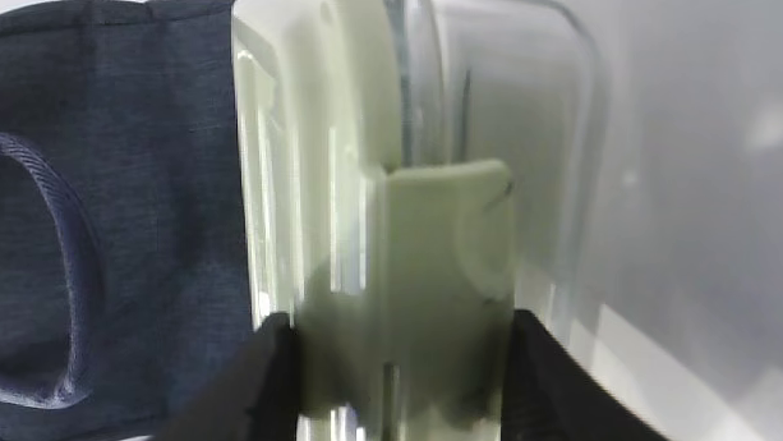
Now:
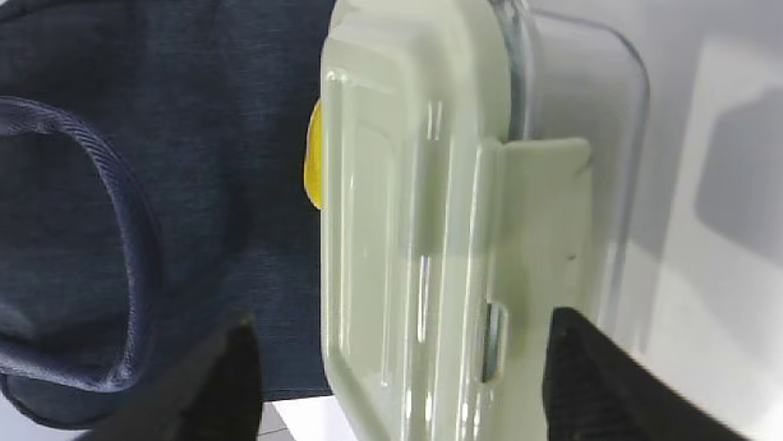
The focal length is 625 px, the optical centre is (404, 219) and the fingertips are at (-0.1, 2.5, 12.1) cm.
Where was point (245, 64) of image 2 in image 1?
[193, 82]
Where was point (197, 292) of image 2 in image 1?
[153, 308]
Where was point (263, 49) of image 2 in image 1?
[210, 66]
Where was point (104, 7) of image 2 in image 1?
[53, 35]
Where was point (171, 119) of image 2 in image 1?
[121, 139]
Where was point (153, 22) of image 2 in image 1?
[102, 47]
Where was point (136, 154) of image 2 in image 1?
[86, 174]
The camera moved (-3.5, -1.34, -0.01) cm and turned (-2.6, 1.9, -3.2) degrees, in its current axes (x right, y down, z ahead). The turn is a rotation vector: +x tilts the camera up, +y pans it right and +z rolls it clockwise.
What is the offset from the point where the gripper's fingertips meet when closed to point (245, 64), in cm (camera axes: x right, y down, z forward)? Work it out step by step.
In image 1: (193, 82)
Lens distortion: small
Corrected for the turn = (193, 82) rotated by (2.6, -1.9, 3.2) degrees = (176, 38)
Disparity in x = 176 - 245 = -69 px
Pixels from centre = 176 - 404 = -228 px
Depth = (focal length * move right - pixels from centre * move ahead) / disparity = (625 * (-3.5) - (-228) * (-0.01)) / (-69) = (-2187.5 - 2.28) / (-69) = -2189.78 / (-69) = 31.7 cm
Right of the camera = (x - centre x) * depth / focal length = (245 - 404) * 31.7 / 625 = -8.1 cm
Down from the camera = (y - centre y) * depth / focal length = (64 - 219) * 31.7 / 625 = -7.9 cm
From the fingertips = (right, down, depth) - fingertips = (-8.1, -7.9, 31.7) - (-0.1, 2.5, 12.1) = (-8.0, -10.4, 19.6) cm
Would closing now pinch that exact spot? no
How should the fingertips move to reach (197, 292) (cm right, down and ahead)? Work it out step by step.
In image 1: (153, 308)
Lens distortion: small
Corrected for the turn = (153, 308) rotated by (2.6, -1.9, 3.2) degrees = (126, 265)
Disparity in x = 126 - 197 = -71 px
Pixels from centre = 126 - 404 = -278 px
Depth = (focal length * move right - pixels from centre * move ahead) / disparity = (625 * (-3.5) - (-278) * (-0.01)) / (-71) = (-2187.5 - 2.78) / (-71) = -2190.28 / (-71) = 30.8 cm
Right of the camera = (x - centre x) * depth / focal length = (197 - 404) * 30.8 / 625 = -10.2 cm
Down from the camera = (y - centre y) * depth / focal length = (292 - 219) * 30.8 / 625 = 3.6 cm
From the fingertips = (right, down, depth) - fingertips = (-10.2, 3.6, 30.8) - (-0.1, 2.5, 12.1) = (-10.1, 1.1, 18.7) cm
Would closing now pinch that exact spot? no
